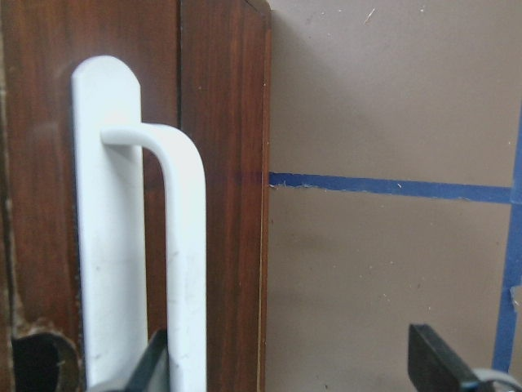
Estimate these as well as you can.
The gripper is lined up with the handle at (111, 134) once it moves 0.06 meters left and 0.08 meters up.
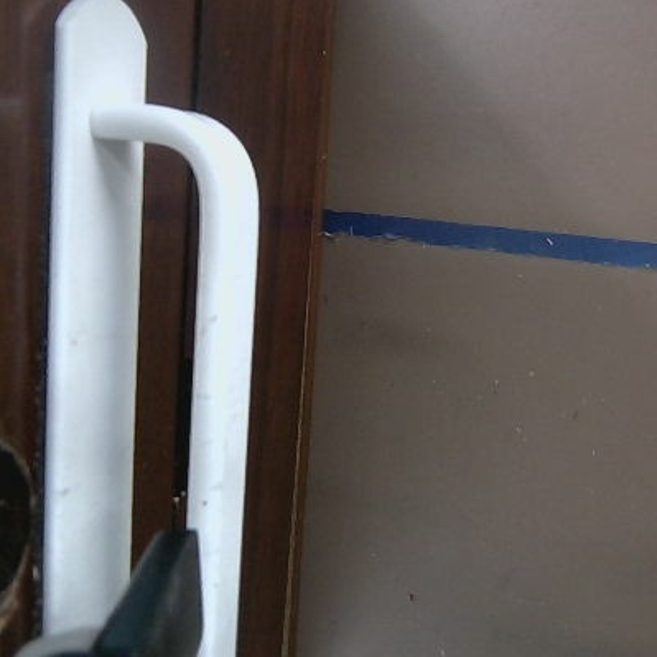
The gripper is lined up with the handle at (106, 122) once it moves 0.06 meters left and 0.09 meters up.
